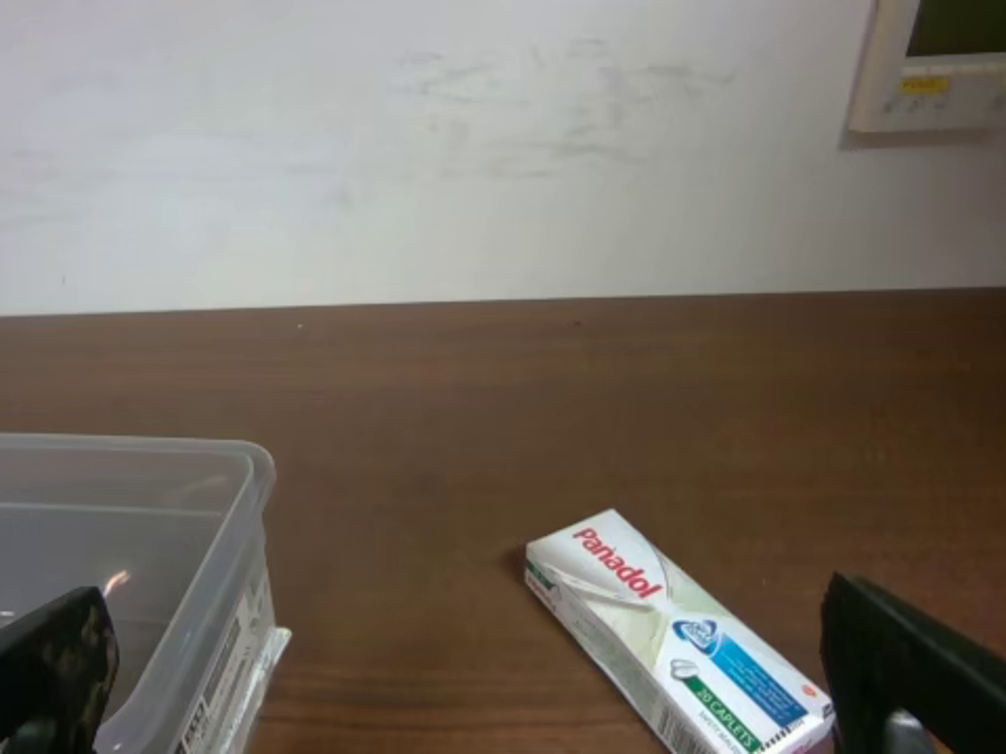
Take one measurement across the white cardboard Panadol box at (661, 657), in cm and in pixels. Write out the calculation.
Actual size ≈ 5.2 cm
Endpoints: (626, 698), (713, 599)
Apparent size = √((713 − 626)² + (698 − 599)²) = 132 px
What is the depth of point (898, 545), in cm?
33.8
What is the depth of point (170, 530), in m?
0.275
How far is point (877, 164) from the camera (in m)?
0.562
